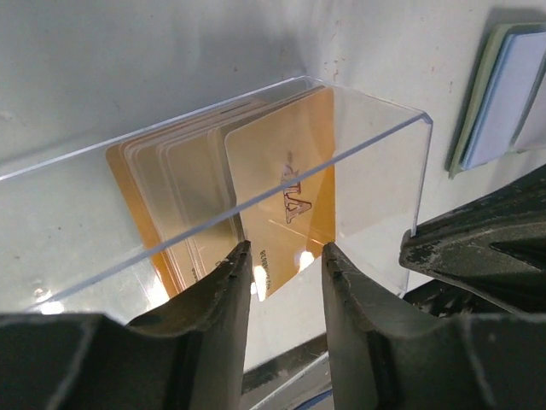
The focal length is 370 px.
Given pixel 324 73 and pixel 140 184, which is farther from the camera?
pixel 324 73

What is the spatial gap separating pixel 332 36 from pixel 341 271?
0.334 ft

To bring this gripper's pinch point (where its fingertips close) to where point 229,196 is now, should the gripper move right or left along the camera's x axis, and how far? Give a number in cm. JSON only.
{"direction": "left", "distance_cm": 2.3}

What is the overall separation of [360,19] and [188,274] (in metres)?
0.132

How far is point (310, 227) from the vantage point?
175 millimetres

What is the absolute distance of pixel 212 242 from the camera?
152 mm

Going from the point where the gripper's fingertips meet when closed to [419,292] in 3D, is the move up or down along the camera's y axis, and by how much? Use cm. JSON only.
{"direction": "down", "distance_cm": 6.5}

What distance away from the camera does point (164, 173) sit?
132 millimetres

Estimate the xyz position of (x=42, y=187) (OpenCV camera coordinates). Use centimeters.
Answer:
(-7.3, -0.6, 12.0)

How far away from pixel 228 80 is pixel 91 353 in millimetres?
120

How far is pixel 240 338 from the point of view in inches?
3.81

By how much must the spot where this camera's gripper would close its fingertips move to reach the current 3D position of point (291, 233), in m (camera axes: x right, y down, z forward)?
(0.002, -0.006, 0.020)

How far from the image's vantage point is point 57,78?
0.108 m

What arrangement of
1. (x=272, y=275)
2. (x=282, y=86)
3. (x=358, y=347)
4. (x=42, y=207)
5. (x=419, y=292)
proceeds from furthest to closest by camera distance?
(x=419, y=292) → (x=272, y=275) → (x=282, y=86) → (x=42, y=207) → (x=358, y=347)

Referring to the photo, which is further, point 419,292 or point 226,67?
point 419,292

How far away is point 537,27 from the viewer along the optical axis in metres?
0.233

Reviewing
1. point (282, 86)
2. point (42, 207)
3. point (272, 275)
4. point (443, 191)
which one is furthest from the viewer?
point (443, 191)

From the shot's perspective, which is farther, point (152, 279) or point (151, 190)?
point (152, 279)

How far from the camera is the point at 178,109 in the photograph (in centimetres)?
13.2

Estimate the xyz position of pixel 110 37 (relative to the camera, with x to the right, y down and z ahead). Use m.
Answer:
(-0.048, -0.050, 0.111)

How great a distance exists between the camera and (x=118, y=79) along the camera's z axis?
0.384ft

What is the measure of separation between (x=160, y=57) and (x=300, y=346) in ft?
0.704

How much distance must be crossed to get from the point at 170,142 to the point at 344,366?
3.61 inches

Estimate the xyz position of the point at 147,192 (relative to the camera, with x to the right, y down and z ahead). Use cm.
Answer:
(-4.5, -0.4, 13.3)

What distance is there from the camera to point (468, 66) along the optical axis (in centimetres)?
22.0

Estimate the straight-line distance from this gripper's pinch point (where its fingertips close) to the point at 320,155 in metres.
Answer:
0.043

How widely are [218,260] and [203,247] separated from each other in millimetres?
10
